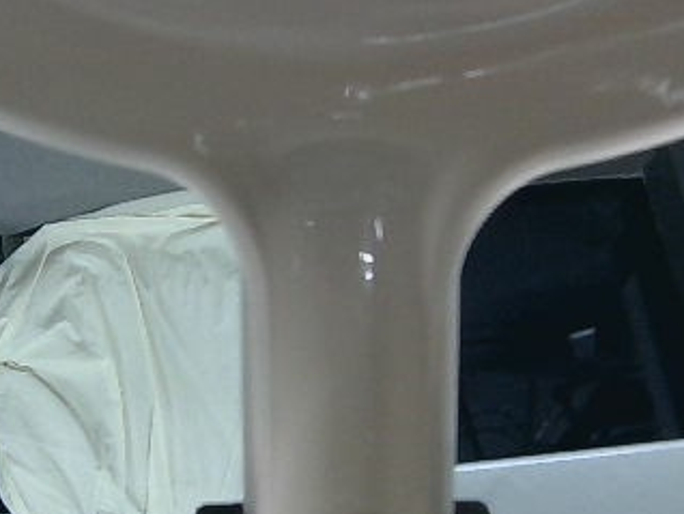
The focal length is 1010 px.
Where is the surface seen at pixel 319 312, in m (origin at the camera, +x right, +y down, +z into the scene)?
(-0.003, 0.008, 0.142)

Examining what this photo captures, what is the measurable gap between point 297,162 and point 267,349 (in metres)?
0.03

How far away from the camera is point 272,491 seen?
14.1 centimetres

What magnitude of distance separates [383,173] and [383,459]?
4.1 centimetres

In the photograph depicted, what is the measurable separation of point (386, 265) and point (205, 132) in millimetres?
35

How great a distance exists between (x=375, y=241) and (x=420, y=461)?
0.03 m

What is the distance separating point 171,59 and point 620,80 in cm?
7.6

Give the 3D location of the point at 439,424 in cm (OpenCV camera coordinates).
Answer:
(1.4, 2.4, 14.2)

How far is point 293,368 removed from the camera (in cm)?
14.2

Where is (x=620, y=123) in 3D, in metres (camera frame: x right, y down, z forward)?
(0.040, -0.019, 0.150)

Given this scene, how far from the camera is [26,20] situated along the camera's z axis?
173mm

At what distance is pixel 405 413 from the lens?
14.1cm

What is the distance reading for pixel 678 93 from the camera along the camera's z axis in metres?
0.15

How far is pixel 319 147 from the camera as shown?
0.494 ft

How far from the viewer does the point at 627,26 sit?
17.8 centimetres

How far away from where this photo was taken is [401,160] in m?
0.15

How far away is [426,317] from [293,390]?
21mm

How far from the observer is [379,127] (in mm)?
156
